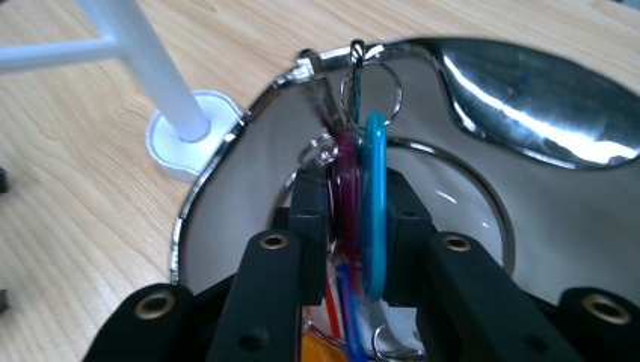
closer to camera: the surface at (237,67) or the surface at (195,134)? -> The surface at (195,134)
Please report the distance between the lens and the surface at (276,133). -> 9 centimeters
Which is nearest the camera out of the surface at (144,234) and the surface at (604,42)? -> The surface at (144,234)
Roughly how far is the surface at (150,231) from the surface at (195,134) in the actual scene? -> 6 centimeters
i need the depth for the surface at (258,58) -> 24 centimeters
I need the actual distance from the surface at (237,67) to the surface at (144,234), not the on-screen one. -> 13 centimeters
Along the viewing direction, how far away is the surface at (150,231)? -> 19 centimeters
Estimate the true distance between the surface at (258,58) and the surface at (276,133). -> 17 centimeters
